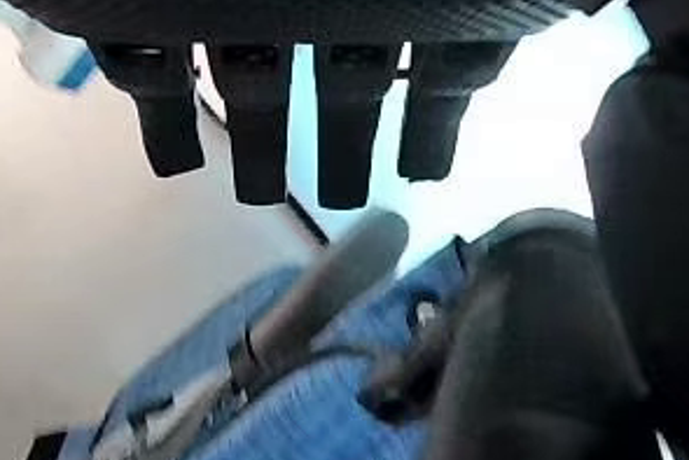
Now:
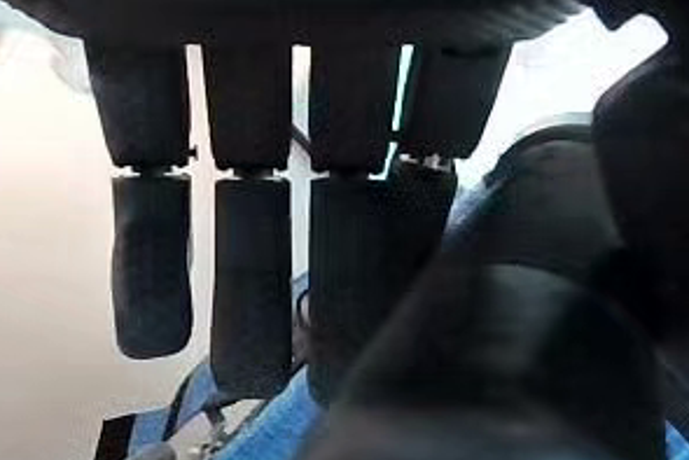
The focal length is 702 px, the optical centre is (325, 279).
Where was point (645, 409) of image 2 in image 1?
on the gripper
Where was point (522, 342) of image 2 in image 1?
on the gripper
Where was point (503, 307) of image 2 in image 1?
on the gripper
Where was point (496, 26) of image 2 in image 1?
on the gripper
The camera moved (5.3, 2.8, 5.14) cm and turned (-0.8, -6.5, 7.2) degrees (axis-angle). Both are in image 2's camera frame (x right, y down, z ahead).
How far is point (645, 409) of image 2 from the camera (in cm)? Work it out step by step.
Same point in image 1: it moves with the camera, so can't triangulate
Estimated depth ~ 6.3 cm
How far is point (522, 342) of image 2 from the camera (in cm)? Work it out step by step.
Same point in image 1: it moves with the camera, so can't triangulate
Estimated depth ~ 6.5 cm
